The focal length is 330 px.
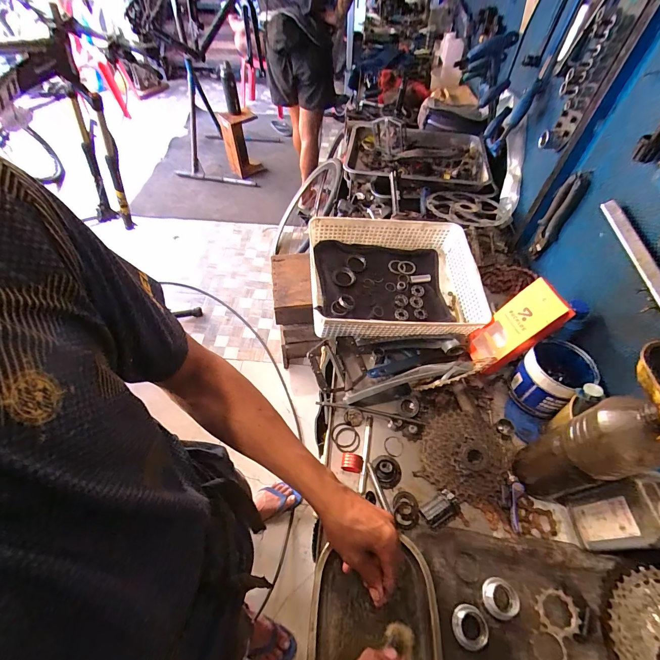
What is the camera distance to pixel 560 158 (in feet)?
2.180

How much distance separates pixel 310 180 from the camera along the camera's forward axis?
79.00 inches

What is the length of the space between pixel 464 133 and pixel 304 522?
1425 millimetres

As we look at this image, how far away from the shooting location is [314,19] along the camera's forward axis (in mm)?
1684

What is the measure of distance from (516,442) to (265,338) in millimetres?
1328

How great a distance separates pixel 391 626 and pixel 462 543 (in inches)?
6.00

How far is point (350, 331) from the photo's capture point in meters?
0.602

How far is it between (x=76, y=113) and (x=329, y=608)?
1.554 m

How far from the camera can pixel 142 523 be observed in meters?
0.261

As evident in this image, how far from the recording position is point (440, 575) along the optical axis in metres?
0.453

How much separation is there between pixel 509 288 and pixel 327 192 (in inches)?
56.72

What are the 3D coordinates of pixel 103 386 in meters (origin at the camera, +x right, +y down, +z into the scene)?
(-0.165, 0.041, 0.241)

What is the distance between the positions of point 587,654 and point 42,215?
0.719 metres

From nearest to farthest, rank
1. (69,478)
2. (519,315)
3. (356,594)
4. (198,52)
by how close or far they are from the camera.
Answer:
(69,478) → (356,594) → (519,315) → (198,52)

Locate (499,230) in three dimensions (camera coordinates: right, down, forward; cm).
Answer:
(41.2, -24.1, 80.7)

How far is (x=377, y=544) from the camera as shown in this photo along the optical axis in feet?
1.276

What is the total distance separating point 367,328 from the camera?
596 millimetres

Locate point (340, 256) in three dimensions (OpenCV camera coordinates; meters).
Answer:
(0.024, -0.161, 0.733)

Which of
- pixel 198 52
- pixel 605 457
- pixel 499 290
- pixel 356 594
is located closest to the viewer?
pixel 605 457

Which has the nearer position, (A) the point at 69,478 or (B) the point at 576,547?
(A) the point at 69,478

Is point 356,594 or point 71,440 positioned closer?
point 71,440

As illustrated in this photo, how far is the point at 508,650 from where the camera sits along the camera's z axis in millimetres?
412

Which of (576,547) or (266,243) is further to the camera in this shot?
(266,243)
